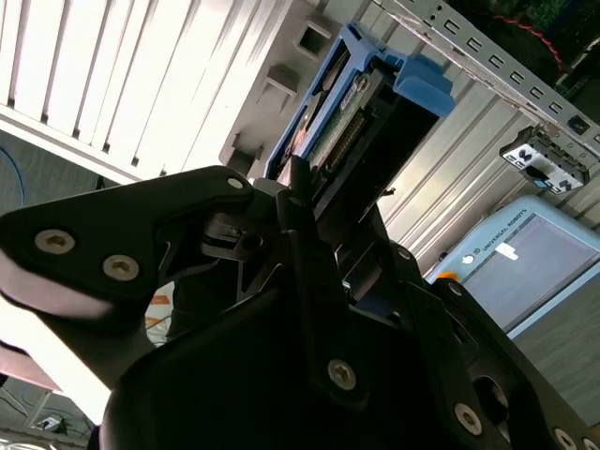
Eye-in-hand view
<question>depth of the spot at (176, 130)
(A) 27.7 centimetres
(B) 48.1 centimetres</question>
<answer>B</answer>
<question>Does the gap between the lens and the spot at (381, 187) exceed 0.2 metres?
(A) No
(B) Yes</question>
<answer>A</answer>
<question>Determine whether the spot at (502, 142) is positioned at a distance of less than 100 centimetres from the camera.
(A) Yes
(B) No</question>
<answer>A</answer>
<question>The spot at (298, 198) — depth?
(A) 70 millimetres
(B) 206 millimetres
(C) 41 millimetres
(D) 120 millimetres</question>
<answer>D</answer>
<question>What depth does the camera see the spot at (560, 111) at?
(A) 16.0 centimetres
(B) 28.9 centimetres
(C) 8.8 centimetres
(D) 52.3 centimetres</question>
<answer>B</answer>
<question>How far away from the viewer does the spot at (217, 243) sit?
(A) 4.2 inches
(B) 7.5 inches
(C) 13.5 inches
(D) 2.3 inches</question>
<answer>A</answer>
